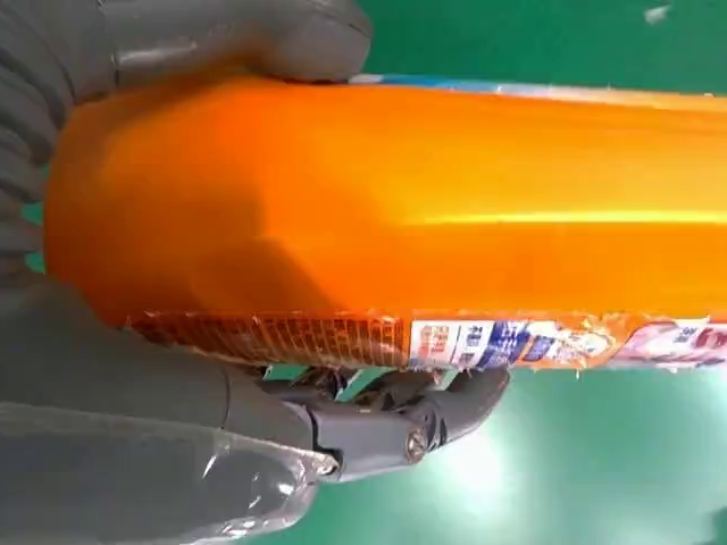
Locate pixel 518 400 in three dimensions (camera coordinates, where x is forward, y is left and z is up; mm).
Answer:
(285, -91, -75)

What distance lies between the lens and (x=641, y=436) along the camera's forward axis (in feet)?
1.120

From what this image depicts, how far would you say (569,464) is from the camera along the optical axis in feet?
1.160

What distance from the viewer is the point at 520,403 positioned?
11.33 inches

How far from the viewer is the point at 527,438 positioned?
31.8 centimetres

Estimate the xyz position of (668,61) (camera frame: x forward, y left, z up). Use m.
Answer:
(0.161, -0.103, 0.071)

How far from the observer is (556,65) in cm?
15.7

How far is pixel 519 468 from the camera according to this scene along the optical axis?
34.5 cm

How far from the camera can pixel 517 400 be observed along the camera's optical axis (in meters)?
0.285

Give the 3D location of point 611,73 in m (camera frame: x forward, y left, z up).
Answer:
(0.162, -0.083, 0.067)

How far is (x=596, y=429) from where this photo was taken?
32.4 centimetres

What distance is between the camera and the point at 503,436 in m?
0.310
